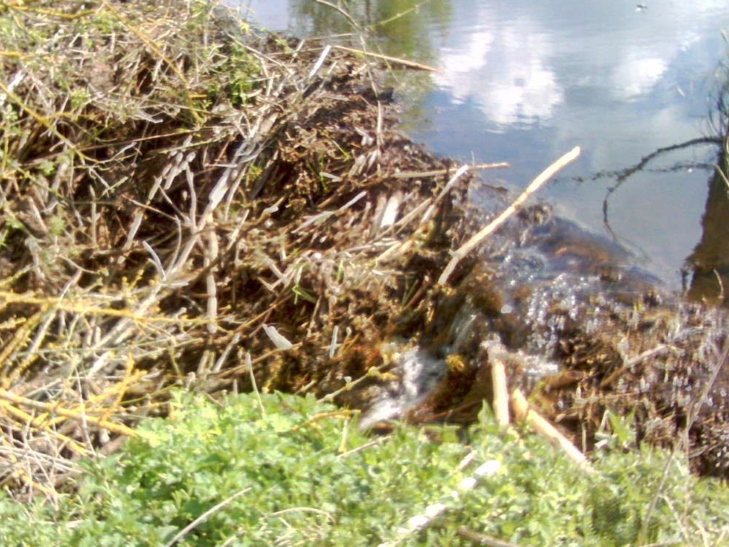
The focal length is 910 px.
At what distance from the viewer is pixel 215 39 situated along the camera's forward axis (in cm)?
558

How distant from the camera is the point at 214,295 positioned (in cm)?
452

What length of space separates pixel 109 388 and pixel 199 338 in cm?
75

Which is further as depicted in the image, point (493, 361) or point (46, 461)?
point (493, 361)

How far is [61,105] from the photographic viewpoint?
4814mm

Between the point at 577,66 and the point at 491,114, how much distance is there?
1198 mm

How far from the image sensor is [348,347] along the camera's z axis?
440 cm

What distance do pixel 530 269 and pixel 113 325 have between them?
2062mm

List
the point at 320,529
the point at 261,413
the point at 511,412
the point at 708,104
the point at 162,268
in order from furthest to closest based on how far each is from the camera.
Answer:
the point at 708,104
the point at 162,268
the point at 511,412
the point at 261,413
the point at 320,529

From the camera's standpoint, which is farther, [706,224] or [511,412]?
[706,224]

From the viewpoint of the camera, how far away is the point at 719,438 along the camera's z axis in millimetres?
3599

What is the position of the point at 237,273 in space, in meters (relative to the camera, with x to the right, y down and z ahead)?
(-0.66, 0.00, 4.72)

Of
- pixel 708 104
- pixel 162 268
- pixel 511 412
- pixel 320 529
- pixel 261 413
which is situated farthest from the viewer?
pixel 708 104

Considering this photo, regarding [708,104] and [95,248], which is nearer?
[95,248]

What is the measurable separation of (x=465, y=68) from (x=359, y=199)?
8.74ft

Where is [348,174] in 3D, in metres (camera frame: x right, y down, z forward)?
(-0.09, -0.55, 5.09)

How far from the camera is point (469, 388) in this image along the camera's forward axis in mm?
3952

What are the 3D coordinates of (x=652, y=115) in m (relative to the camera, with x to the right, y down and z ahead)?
(2.00, -1.11, 6.45)

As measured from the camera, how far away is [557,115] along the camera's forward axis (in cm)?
645

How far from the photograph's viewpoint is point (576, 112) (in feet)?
21.3

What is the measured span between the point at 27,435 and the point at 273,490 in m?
1.48

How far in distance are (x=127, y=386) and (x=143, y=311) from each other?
1.88 feet

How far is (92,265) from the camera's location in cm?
482
